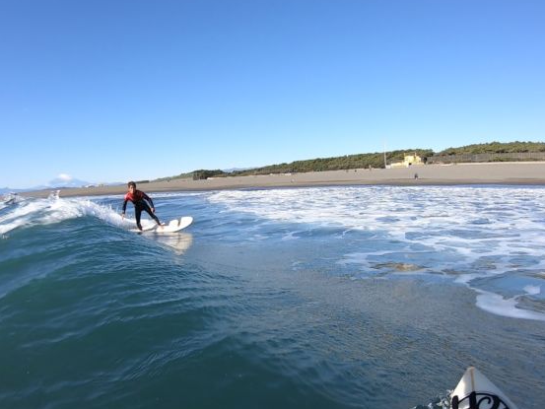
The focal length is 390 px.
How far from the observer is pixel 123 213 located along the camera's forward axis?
14.6m

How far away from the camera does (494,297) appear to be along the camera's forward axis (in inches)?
248

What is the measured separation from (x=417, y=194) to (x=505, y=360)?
23.2 m

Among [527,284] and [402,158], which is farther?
[402,158]

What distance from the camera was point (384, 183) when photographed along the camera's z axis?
37.7 m

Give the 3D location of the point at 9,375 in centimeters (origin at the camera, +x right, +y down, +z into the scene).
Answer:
(-279, 182, 396)

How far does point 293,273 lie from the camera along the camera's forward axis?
7.86m

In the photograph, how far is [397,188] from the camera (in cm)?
3260

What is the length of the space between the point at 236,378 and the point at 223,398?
325 mm

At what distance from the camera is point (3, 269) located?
7.93 m

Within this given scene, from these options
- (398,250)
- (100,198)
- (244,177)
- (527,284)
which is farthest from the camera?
(244,177)

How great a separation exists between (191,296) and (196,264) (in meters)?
2.62

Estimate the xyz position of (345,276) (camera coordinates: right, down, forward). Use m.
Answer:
(1.42, 1.41, 7.57)

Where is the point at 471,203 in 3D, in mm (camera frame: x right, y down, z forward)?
(9901, -34, 19550)

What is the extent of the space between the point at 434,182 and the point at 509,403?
34534 mm

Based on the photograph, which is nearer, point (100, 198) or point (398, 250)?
point (398, 250)

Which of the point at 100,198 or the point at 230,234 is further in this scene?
the point at 100,198

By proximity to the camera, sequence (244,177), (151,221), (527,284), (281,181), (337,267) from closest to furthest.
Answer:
(527,284) < (337,267) < (151,221) < (281,181) < (244,177)

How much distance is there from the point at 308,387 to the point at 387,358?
1108 mm

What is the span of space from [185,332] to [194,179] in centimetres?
6415

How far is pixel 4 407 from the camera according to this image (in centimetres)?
344

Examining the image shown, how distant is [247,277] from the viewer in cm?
762

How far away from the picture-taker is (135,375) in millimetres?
3798
